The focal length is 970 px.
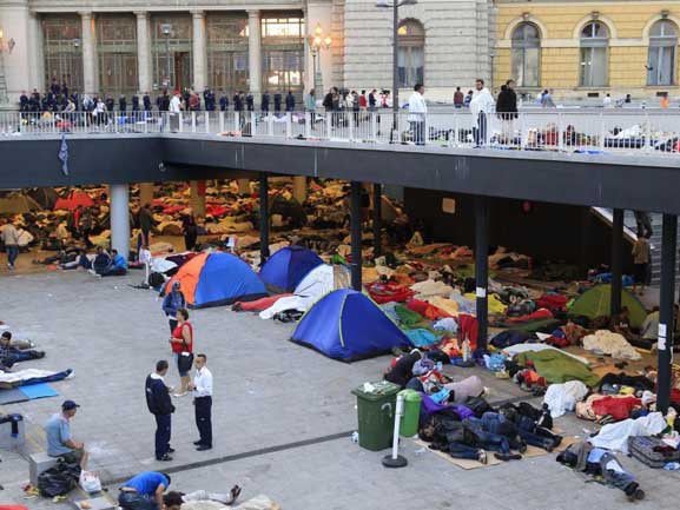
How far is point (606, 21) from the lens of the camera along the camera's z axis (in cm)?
4851

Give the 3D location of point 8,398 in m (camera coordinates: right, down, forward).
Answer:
(-5.91, 2.56, 17.27)

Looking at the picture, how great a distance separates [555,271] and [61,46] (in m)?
35.6

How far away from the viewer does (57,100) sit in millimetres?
39161

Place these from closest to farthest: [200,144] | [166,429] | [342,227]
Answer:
[166,429] < [200,144] < [342,227]

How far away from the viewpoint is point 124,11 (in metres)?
54.1

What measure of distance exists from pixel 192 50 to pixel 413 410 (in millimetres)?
43648

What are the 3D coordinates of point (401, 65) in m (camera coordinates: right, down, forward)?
(3.06, -9.46, 48.43)

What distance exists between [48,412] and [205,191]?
27426 millimetres

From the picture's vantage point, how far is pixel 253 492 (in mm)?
13007

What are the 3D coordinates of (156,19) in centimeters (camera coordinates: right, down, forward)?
(-1044, -1338, 5501)

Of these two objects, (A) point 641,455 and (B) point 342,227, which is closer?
(A) point 641,455

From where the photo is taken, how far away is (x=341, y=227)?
39939mm

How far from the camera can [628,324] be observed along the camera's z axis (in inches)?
853

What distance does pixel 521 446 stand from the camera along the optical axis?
1443 cm

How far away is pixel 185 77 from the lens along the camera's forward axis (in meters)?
55.8

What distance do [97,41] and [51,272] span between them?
89.2 ft

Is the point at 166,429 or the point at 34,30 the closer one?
the point at 166,429

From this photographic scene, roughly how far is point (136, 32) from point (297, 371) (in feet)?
133

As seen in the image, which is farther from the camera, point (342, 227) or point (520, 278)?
point (342, 227)

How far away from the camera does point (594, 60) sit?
49134 mm

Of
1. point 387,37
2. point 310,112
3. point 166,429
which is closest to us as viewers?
point 166,429

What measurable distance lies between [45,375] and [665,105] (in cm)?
2053
